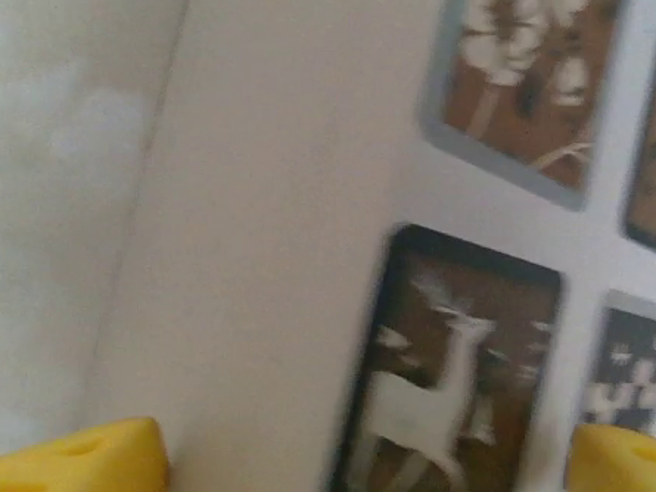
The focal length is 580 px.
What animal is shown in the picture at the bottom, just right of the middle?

A white deer

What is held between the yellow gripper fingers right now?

Nothing

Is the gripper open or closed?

The gripper is open, with its two fingers spread wide apart.

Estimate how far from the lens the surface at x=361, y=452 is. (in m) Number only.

0.067

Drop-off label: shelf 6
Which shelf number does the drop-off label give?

Shelf 6

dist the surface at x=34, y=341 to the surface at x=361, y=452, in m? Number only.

0.086

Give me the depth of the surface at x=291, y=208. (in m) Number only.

0.079

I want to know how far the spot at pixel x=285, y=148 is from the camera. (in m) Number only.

0.084

